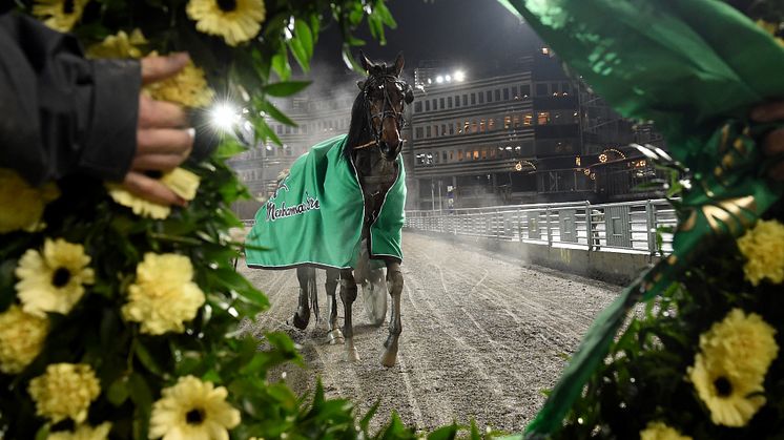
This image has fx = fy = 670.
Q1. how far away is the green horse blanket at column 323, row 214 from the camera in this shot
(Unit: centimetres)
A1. 451.7 centimetres

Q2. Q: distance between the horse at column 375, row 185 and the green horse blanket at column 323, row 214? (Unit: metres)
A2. 0.435 metres

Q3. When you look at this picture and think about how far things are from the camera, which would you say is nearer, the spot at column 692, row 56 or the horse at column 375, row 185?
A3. the spot at column 692, row 56

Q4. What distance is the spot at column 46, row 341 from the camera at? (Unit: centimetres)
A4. 171.0 centimetres

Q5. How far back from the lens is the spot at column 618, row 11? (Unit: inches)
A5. 71.7 inches

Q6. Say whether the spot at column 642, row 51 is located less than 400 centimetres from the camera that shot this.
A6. yep

